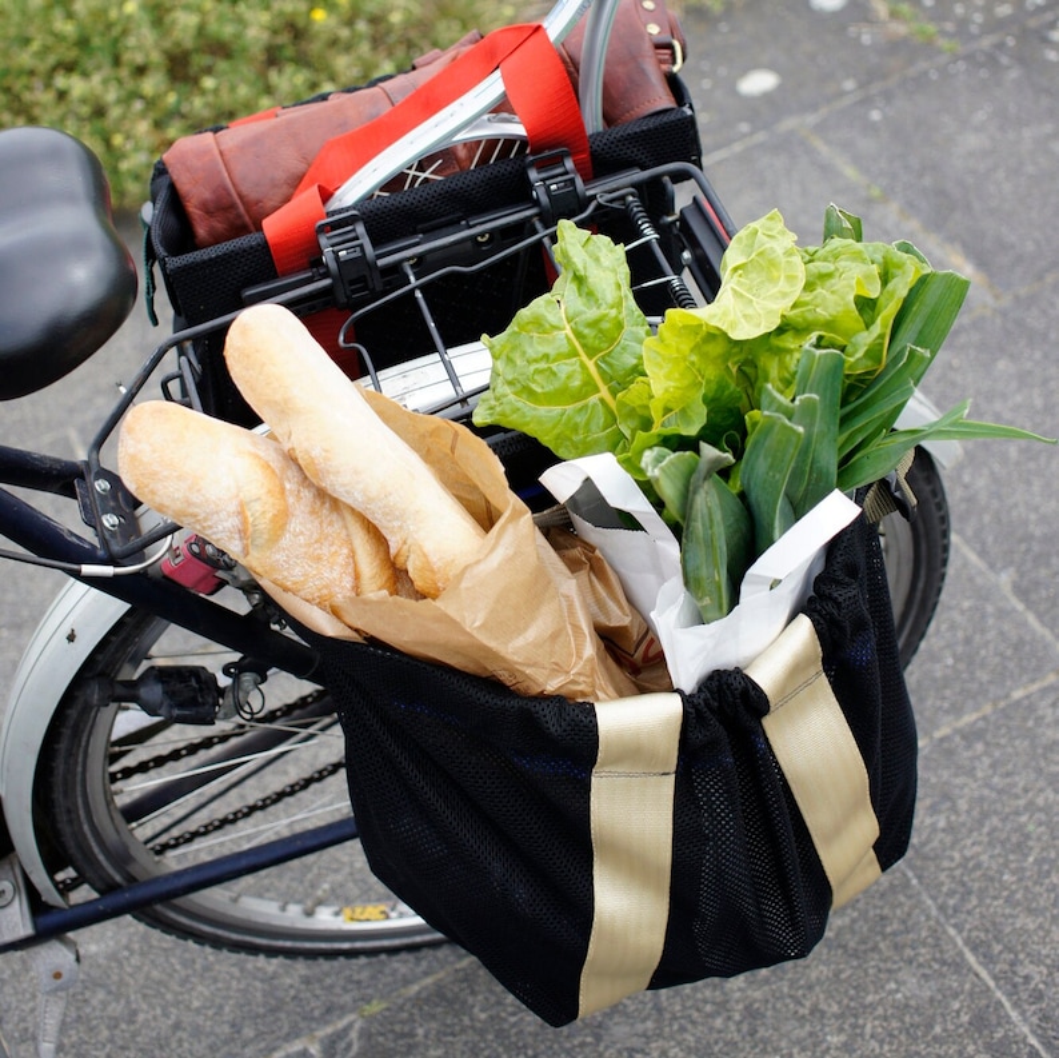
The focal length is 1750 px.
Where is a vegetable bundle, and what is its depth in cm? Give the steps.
Pixel: (735, 382)
Endpoints: (479, 406), (1039, 438)
Apparent size = sqrt((1039 - 479)**2 + (438 - 406)**2) = 561 px
Physical size ~ 36.5 cm
Distance from the camera = focal length * physical size / apparent size = 1750 * 36.5 / 561 = 113.9 cm
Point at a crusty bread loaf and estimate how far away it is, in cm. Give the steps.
Pixel: (350, 444)
Endpoints: (238, 316), (459, 567)
Apparent size = sqrt((459 - 238)**2 + (567 - 316)**2) = 334 px
Physical size ~ 21.5 cm
Distance from the camera = focal length * physical size / apparent size = 1750 * 21.5 / 334 = 112.6 cm
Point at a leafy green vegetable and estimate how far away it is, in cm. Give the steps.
Pixel: (571, 352)
Endpoints: (544, 443), (606, 240)
Apparent size = sqrt((606 - 544)**2 + (443 - 240)**2) = 212 px
Physical size ~ 14.3 cm
Distance from the camera = focal length * physical size / apparent size = 1750 * 14.3 / 212 = 118.0 cm
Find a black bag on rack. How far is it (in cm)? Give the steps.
Pixel: (638, 799)
Endpoints: (366, 847), (915, 757)
Apparent size = sqrt((915 - 366)**2 + (847 - 757)**2) = 556 px
Physical size ~ 39.4 cm
Distance from the camera = focal length * physical size / apparent size = 1750 * 39.4 / 556 = 124.0 cm
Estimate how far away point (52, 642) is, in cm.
141.4
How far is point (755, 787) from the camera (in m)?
1.229
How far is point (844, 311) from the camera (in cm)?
112.4
